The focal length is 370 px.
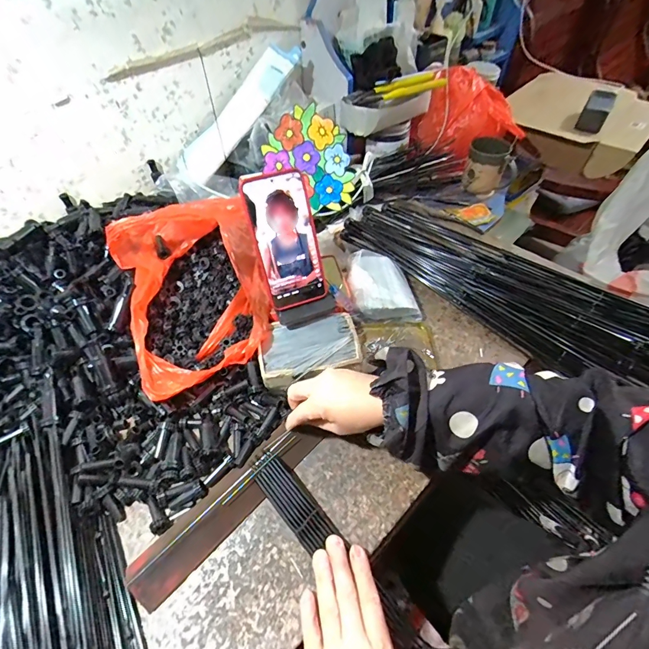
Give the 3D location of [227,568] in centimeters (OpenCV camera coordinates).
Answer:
(-9.4, 23.6, 35.8)

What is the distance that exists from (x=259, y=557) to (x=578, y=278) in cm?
58.6

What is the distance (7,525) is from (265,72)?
77.4 cm

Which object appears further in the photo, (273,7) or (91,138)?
(273,7)

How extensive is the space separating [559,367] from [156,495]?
19.91 inches

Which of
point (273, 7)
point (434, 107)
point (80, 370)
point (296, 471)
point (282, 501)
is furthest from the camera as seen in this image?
point (434, 107)

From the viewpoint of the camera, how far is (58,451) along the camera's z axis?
400mm

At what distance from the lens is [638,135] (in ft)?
3.041

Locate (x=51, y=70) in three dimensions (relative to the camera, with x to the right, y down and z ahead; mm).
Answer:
(-379, -352, 515)

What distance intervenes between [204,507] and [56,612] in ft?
0.454

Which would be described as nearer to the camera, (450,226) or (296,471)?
(296,471)

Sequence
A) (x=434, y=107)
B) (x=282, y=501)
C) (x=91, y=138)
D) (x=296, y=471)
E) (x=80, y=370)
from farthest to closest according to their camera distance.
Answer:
(x=434, y=107), (x=91, y=138), (x=80, y=370), (x=296, y=471), (x=282, y=501)

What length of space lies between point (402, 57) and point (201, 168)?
51.6 centimetres

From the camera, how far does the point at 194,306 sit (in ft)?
1.676

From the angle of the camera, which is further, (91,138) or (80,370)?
(91,138)

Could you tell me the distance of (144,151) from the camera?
0.651m

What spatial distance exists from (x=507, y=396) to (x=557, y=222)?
1.252 meters

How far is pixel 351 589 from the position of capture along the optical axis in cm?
33.0

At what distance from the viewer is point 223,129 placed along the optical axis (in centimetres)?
71.3

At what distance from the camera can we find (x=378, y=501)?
39.2 centimetres

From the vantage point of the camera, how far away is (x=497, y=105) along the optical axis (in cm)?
79.6

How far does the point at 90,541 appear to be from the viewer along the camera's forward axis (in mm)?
362

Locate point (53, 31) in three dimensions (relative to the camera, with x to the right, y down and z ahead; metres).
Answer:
(-0.361, -0.391, 0.496)
